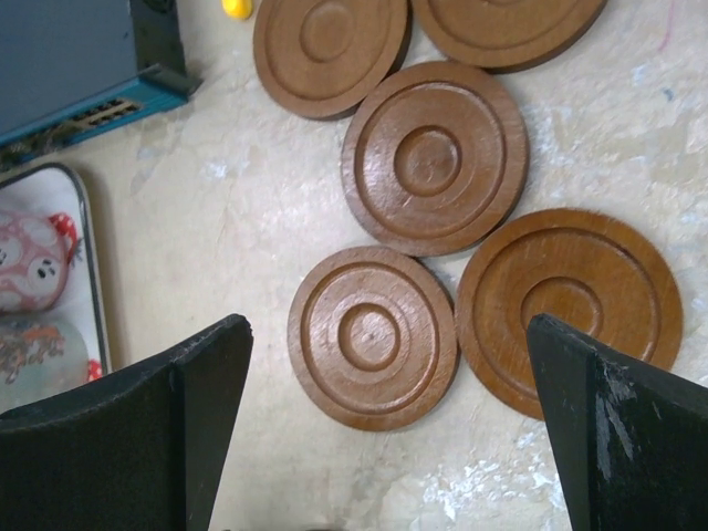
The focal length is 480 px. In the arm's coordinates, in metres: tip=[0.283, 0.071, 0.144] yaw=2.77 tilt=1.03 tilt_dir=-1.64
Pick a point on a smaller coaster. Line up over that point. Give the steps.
Smaller coaster: at (370, 323)
Spot straight below the gripper: (487, 314)
Offset right in the picture: about -0.072 m
Offset up in the picture: about -0.006 m
Picture right, in the arm's axes = (cos(yaw), sin(yaw)) = (cos(2.77), sin(2.77)) = (-0.932, 0.363)
Picture up, in the arm's axes = (-sin(yaw), cos(yaw)) = (-0.363, -0.932)
Move = offset right * picture right + offset up * picture up = -0.072 * (-0.932, 0.363) + (-0.006) * (-0.363, -0.932) = (0.069, -0.021) m
Goal = tip + move = (0.283, 0.071) + (0.069, -0.021) = (0.352, 0.050) m
Length of the move = sqrt(0.069^2 + (-0.021)^2) = 0.072 m
Lined up before moving (within 0.02 m)? 0.072 >= 0.02, so no
